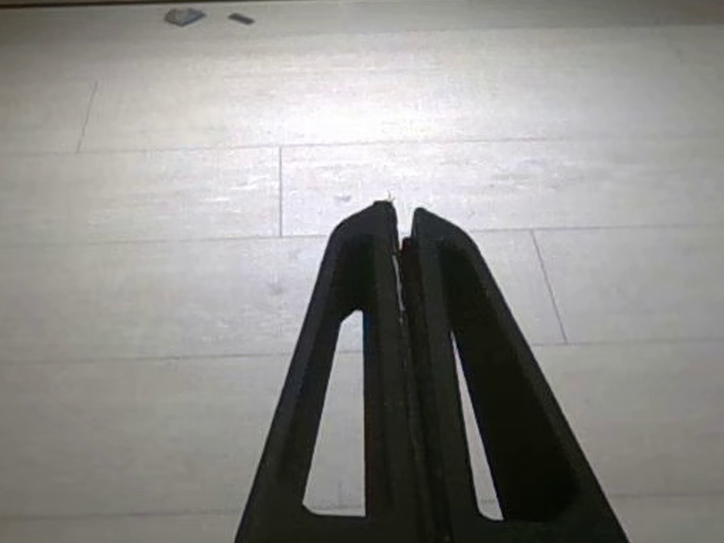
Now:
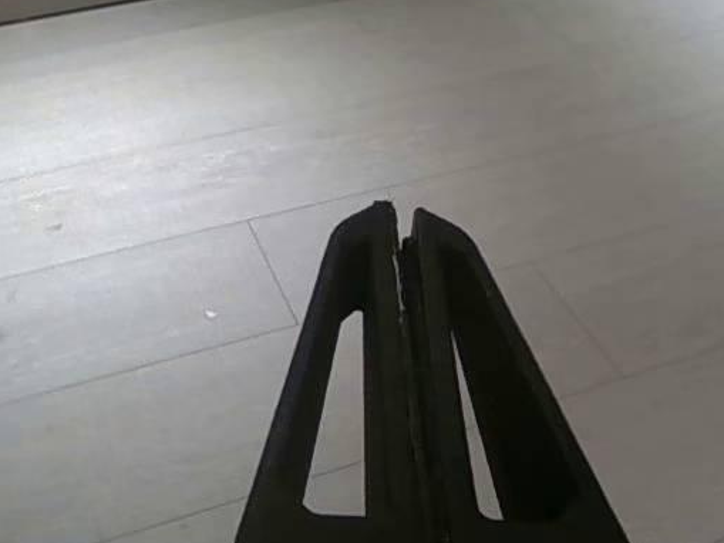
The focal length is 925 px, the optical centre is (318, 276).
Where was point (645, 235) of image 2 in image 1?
out of view
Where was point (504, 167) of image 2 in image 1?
out of view
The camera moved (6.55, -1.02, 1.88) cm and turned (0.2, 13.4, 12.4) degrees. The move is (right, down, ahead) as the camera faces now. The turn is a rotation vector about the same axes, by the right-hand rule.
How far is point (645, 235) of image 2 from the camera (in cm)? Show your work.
Match in image 1: out of view, so can't triangulate
Depth: about 115.6 cm
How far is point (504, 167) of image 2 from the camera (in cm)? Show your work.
Match in image 1: out of view, so can't triangulate
Depth: about 126.4 cm
